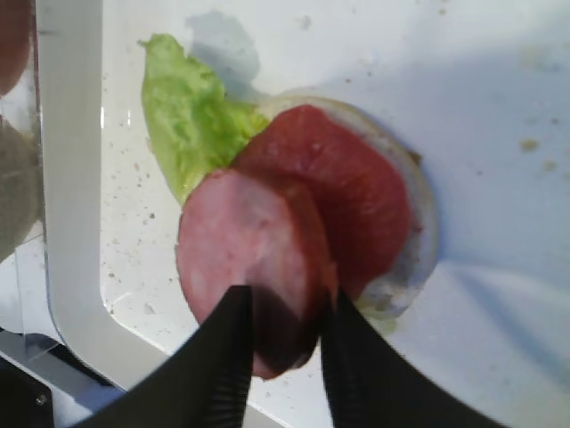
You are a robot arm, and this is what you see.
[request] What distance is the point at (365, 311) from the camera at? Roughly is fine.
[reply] 14 cm from the camera.
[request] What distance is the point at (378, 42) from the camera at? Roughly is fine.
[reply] 13 cm from the camera.
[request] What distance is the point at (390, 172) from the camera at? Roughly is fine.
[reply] 12 cm from the camera.
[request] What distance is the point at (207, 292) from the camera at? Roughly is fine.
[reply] 13 cm from the camera.
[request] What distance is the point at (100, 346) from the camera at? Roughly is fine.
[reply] 23 cm from the camera.
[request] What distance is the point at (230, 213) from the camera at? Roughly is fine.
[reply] 12 cm from the camera.
